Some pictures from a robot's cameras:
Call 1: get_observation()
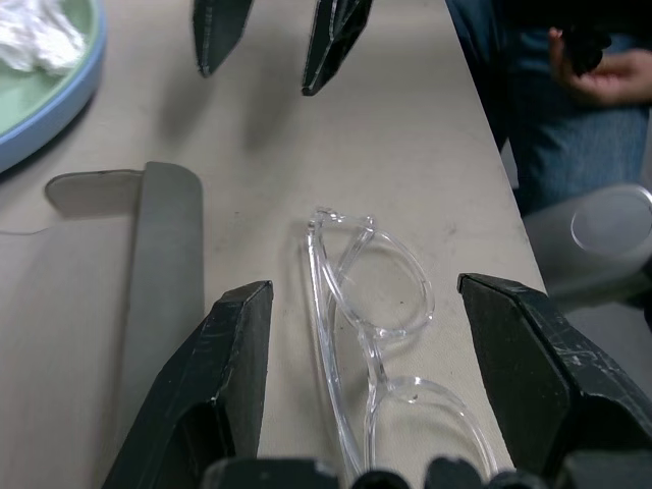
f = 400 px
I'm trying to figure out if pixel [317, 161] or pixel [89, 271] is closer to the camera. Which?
Pixel [89, 271] is closest.
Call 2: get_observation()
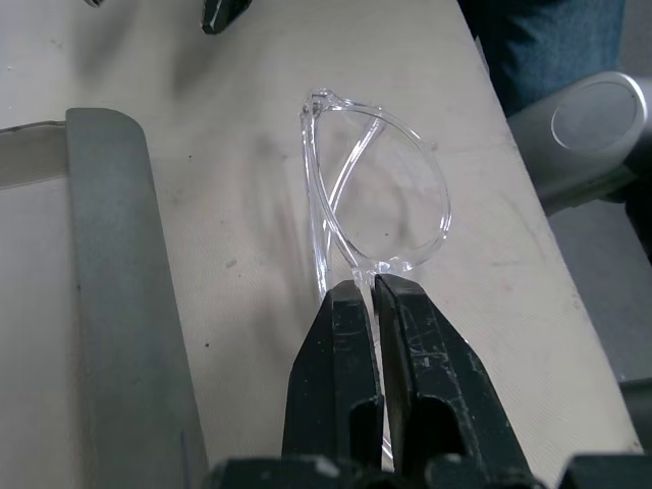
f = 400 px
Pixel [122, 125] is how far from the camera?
About 0.151 m.
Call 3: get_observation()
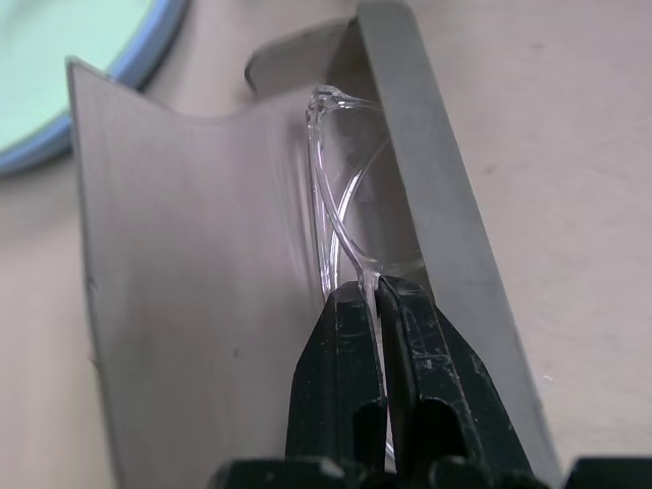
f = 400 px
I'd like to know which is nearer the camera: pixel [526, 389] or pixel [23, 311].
The nearer one is pixel [526, 389].
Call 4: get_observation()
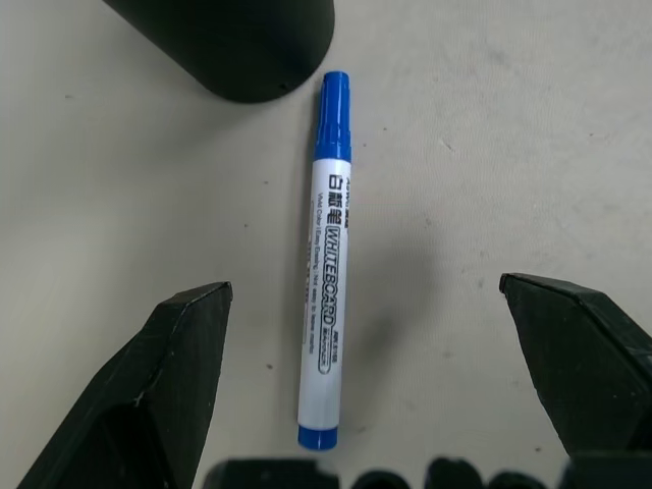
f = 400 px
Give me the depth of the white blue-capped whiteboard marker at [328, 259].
Close to 0.131 m.
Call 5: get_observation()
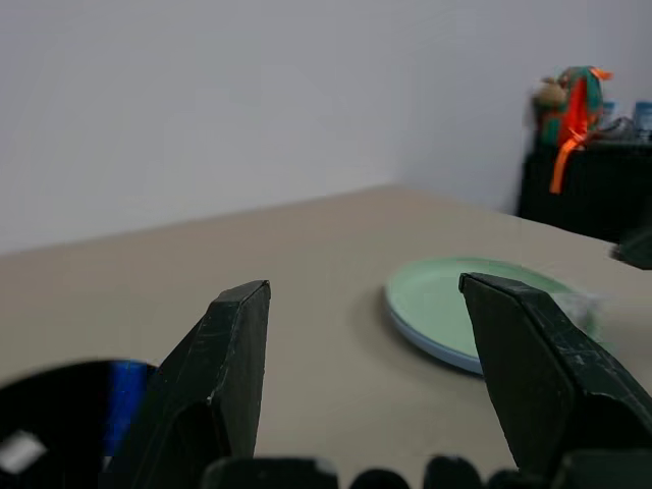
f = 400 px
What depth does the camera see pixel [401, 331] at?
It's 0.357 m away.
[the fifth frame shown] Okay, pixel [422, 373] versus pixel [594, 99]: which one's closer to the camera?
pixel [422, 373]
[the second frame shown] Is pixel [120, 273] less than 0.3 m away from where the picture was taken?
yes
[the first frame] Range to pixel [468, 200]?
Pixel [468, 200] sits about 0.180 m away.
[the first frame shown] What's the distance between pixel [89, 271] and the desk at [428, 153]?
About 0.157 m.
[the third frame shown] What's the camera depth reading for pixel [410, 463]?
Its depth is about 0.064 m.
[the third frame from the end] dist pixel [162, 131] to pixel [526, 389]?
Approximately 0.129 m.
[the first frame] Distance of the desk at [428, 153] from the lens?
About 0.195 m.
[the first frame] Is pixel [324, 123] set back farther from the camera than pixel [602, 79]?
no
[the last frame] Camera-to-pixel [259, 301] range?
0.090 m or so.
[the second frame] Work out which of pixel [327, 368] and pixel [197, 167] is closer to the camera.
I'd say pixel [327, 368].
